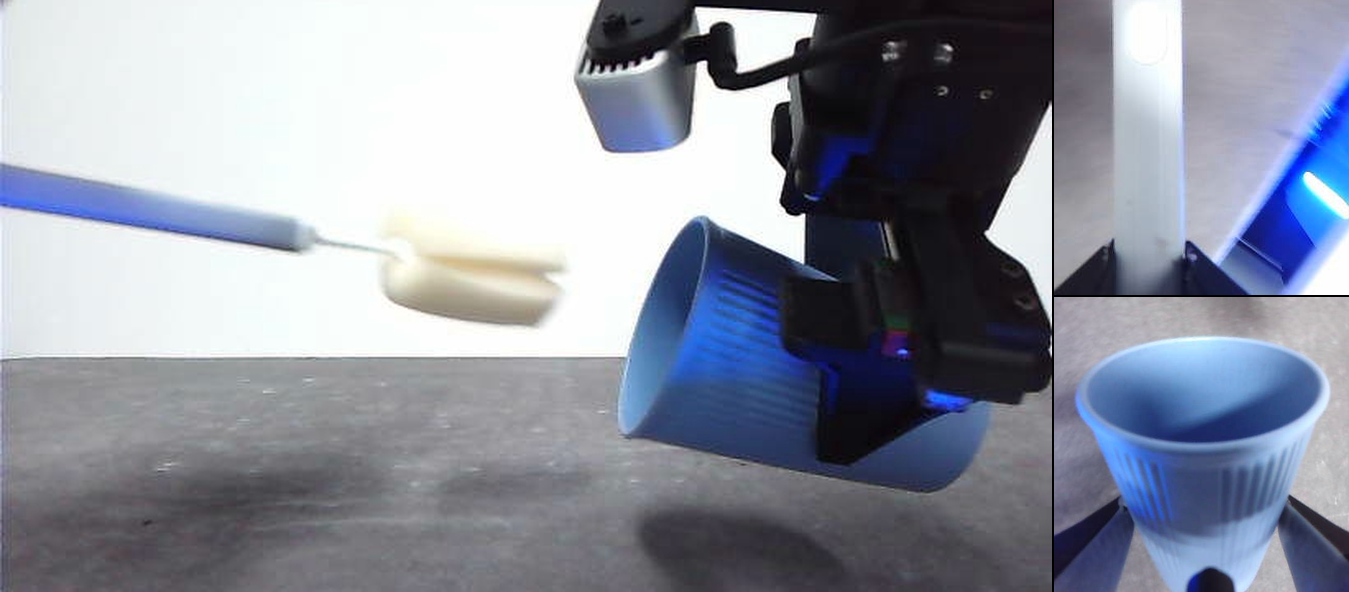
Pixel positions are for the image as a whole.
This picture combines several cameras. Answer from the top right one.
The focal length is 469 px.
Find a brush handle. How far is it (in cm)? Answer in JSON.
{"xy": [1146, 121], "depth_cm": 11.4}
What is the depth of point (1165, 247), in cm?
11.4
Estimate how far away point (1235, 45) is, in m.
0.245
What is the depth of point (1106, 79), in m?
0.251
